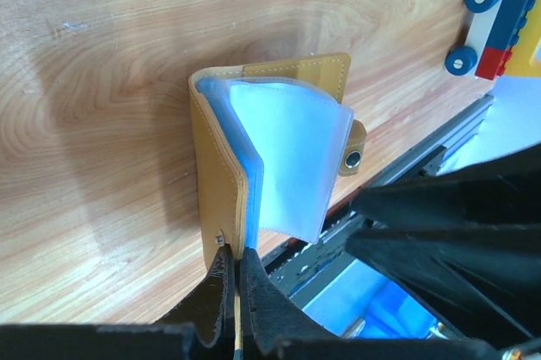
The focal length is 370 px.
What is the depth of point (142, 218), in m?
0.190
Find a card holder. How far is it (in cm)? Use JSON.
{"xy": [251, 89], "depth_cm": 16.0}
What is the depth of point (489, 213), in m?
0.169
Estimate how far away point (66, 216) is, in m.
0.158
